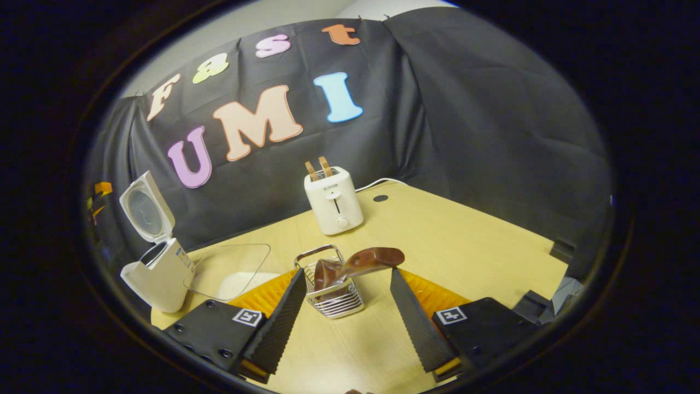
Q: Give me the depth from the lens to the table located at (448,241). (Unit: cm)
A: About 32.5 centimetres.
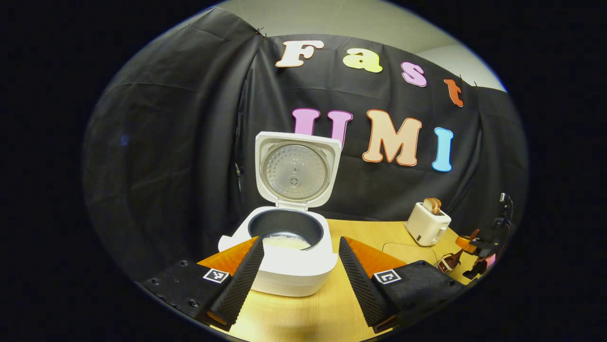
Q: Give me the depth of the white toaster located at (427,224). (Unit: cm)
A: About 42.6 centimetres.
